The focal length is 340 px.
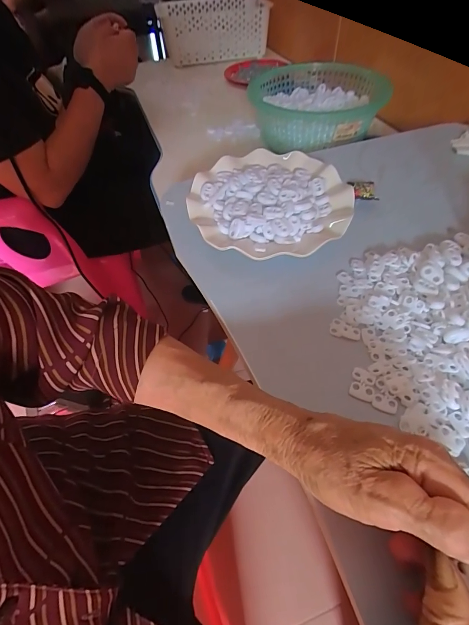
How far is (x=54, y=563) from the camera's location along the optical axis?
0.242 metres

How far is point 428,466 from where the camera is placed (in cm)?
16.8

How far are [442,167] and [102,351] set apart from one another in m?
0.469

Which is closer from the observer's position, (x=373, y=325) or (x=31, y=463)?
(x=31, y=463)

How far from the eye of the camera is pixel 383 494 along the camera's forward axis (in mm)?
160

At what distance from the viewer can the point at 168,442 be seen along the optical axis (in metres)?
0.418

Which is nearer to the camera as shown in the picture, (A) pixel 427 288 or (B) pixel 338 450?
(B) pixel 338 450

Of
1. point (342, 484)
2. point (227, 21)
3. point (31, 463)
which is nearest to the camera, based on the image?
point (342, 484)

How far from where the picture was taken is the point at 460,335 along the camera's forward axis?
0.275 m

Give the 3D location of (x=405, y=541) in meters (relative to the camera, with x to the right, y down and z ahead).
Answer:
(0.091, 0.121, 0.178)

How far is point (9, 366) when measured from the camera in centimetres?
24.7

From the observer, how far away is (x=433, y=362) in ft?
0.882

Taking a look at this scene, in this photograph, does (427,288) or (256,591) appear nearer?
(427,288)

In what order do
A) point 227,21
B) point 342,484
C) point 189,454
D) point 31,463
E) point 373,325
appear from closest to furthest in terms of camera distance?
point 342,484
point 31,463
point 373,325
point 189,454
point 227,21

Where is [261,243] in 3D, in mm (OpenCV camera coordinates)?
(28, -71, 347)

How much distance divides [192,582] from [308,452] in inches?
10.45

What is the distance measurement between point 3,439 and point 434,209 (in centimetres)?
48.7

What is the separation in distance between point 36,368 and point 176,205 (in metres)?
0.242

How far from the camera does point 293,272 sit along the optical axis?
326 mm

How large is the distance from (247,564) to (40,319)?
781 millimetres

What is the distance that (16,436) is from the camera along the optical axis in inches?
9.38

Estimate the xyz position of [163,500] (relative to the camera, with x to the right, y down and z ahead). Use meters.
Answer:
(-0.078, 0.208, 0.374)

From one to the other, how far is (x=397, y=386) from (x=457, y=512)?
0.376ft
